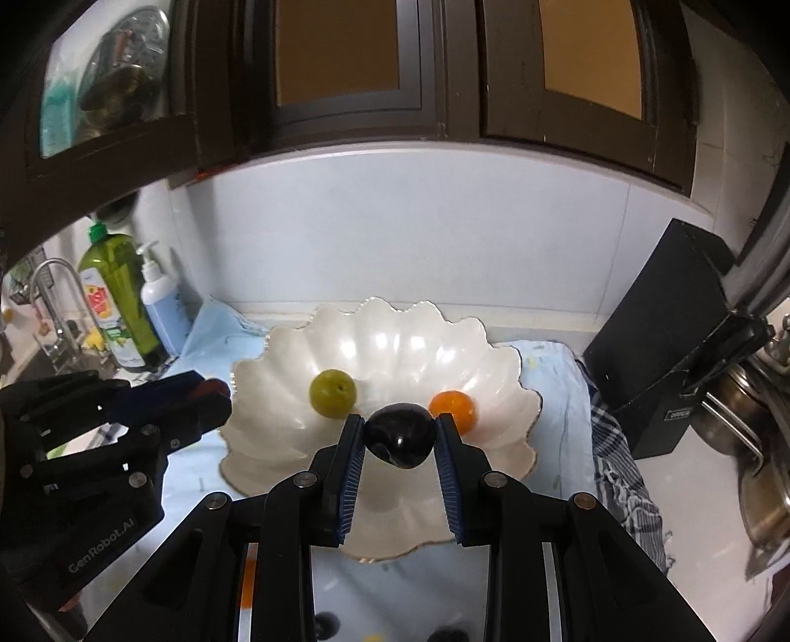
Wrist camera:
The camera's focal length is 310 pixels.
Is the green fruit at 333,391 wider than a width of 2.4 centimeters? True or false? true
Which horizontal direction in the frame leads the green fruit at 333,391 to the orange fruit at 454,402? right
